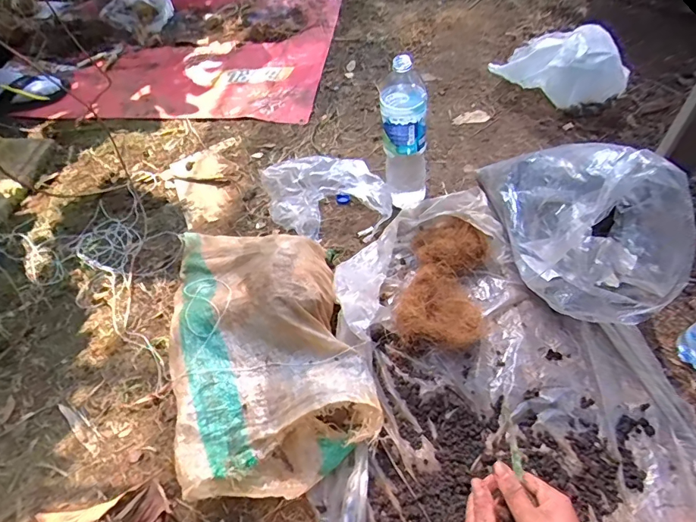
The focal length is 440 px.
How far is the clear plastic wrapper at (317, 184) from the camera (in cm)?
91.8
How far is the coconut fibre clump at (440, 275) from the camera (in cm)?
78.5
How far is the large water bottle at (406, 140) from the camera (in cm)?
86.5
